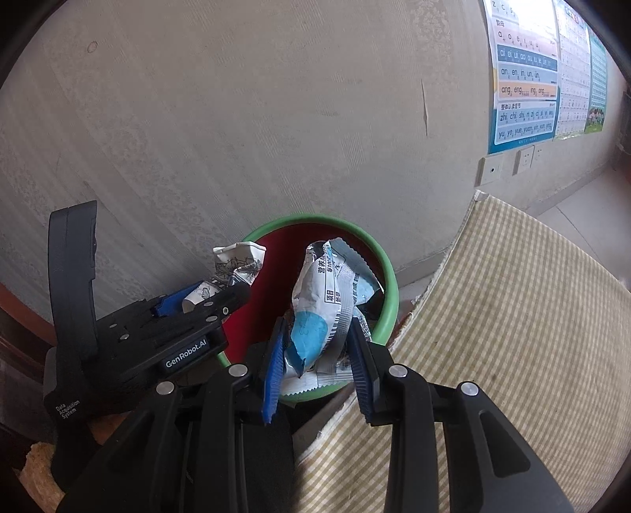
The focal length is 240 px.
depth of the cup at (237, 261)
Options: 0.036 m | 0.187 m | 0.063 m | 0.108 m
0.187 m
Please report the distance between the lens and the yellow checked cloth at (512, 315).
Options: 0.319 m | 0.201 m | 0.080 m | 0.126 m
0.201 m
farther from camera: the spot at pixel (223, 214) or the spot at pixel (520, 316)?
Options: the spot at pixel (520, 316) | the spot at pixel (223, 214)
the spot at pixel (223, 214)
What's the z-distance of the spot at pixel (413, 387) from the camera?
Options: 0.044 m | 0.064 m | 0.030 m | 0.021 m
0.064 m
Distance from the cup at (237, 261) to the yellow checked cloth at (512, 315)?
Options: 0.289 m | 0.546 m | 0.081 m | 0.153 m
0.289 m
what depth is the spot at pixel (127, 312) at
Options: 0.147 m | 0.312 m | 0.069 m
0.147 m
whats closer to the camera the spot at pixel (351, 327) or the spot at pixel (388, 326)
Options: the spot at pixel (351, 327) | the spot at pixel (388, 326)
the spot at pixel (351, 327)
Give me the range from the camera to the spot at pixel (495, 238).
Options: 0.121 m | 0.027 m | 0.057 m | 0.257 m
0.257 m
